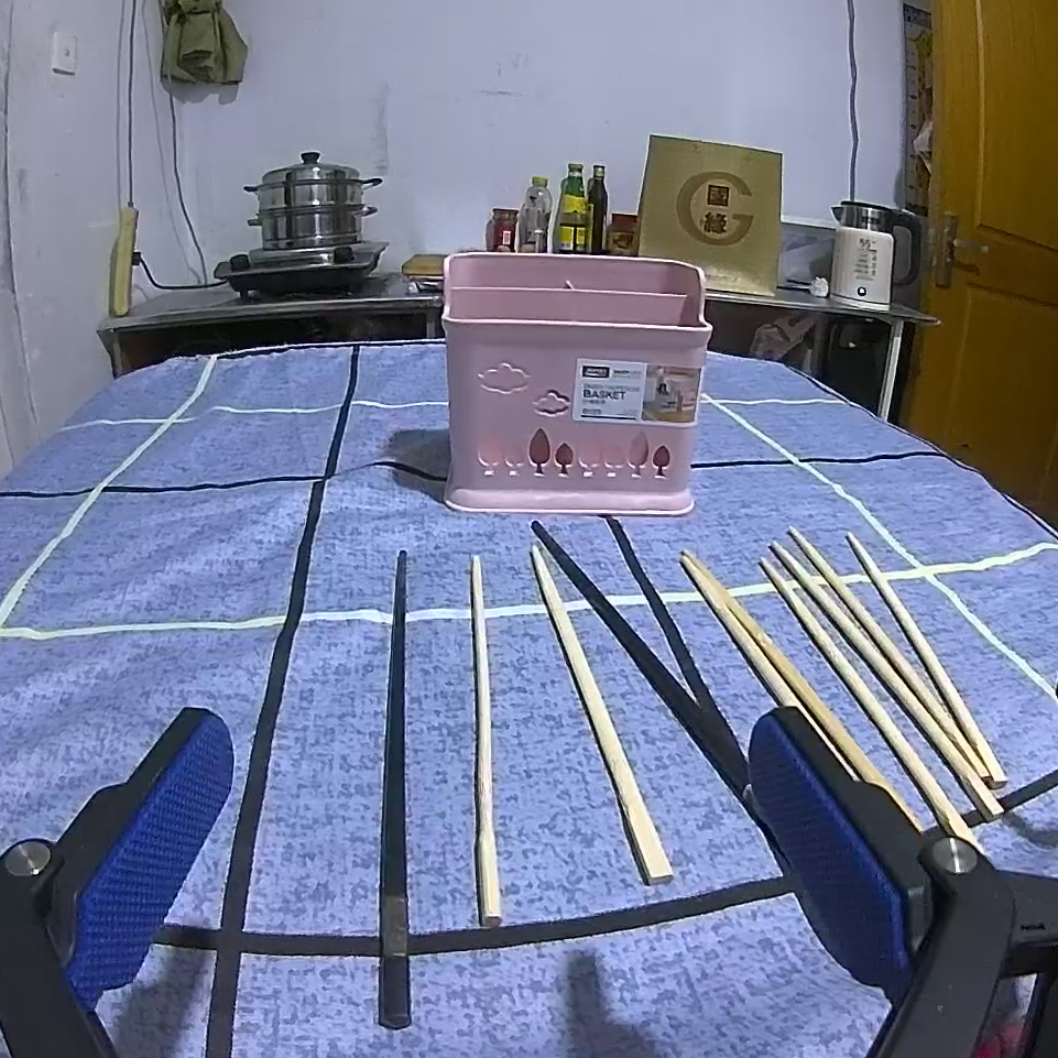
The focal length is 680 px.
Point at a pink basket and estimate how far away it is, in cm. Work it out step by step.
Pixel: (570, 357)
Endpoints: (448, 381), (699, 385)
Size in pixels = √((699 − 448)² + (385 − 381)²) = 251 px
Real size ≈ 13.7 cm
Distance = focal length × real size ÷ size in pixels = 680 × 13.7 ÷ 251 = 37.1 cm
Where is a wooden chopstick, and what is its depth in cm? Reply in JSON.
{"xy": [639, 824], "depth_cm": 19.1}
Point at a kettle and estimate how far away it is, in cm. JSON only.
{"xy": [876, 258], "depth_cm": 120.9}
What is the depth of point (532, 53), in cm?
142.0
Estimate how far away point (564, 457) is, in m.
0.378
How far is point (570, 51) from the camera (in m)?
1.417
